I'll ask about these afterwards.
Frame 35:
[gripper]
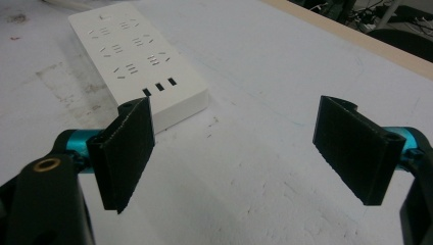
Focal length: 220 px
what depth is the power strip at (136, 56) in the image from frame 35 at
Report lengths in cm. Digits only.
24.9
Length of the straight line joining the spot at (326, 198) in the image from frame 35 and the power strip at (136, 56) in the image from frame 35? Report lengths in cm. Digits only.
23.9
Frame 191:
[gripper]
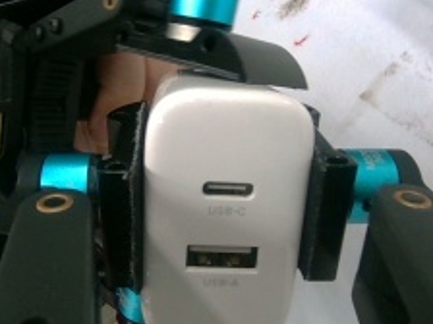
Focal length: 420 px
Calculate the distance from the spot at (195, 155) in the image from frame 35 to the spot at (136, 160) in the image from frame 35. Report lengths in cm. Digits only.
12.0
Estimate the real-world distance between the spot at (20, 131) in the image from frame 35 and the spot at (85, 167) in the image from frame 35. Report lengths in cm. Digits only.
20.2
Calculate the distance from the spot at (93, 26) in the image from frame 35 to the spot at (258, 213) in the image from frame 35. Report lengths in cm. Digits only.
29.1
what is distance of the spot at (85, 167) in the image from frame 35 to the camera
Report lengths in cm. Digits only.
7.9
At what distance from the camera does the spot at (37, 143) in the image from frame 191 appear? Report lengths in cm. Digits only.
14.3
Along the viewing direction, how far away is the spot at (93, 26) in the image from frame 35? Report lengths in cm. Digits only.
28.0
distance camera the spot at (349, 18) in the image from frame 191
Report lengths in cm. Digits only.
27.3
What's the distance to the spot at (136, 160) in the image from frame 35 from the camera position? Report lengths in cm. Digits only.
9.3
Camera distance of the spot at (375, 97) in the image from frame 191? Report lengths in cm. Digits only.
21.9
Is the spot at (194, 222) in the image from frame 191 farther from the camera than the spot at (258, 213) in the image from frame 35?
No.
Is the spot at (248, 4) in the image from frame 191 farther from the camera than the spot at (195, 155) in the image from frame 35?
Yes.
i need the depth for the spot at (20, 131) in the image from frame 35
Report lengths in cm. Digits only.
21.8
